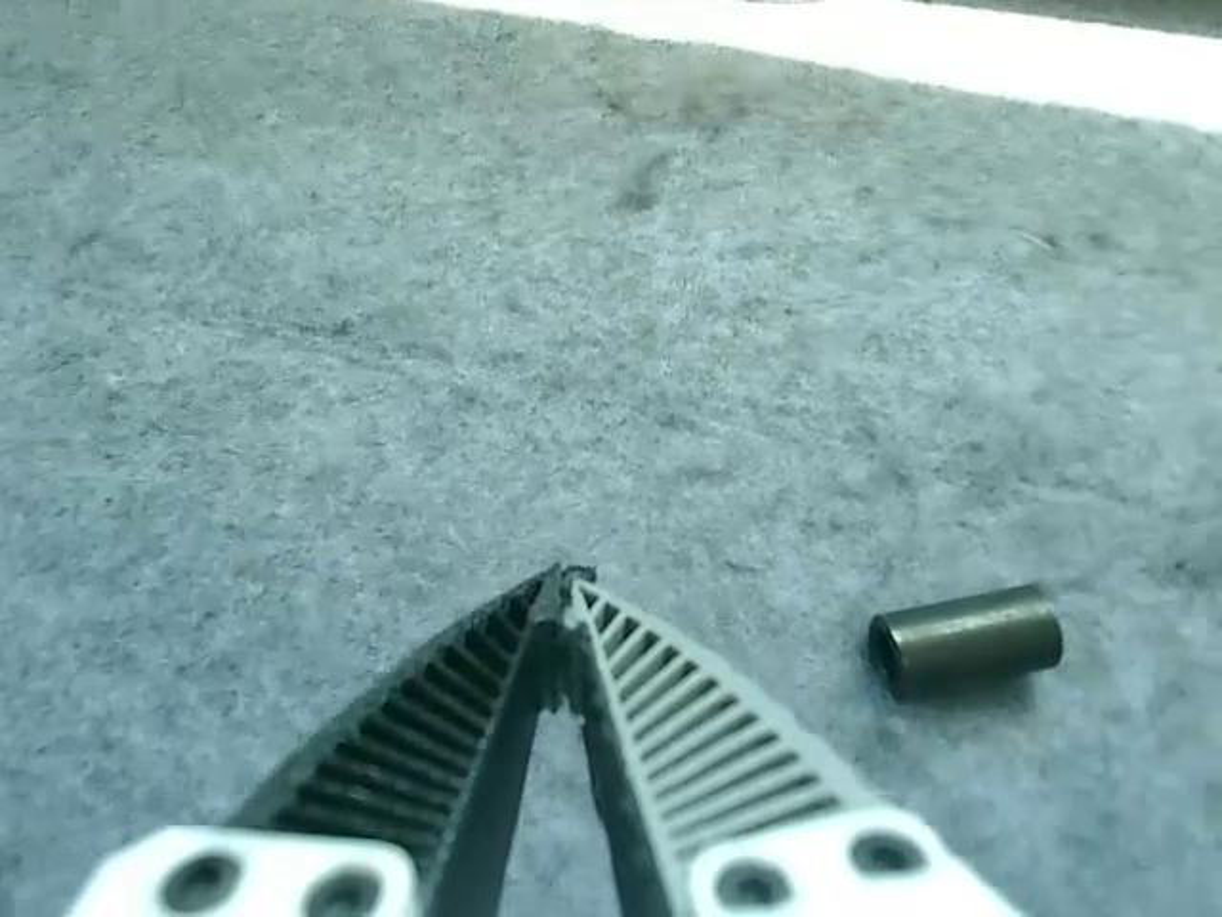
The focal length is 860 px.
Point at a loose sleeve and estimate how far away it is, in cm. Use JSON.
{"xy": [967, 640], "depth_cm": 17.3}
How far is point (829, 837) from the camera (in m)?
0.076
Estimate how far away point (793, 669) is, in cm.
18.5
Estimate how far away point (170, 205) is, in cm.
26.0
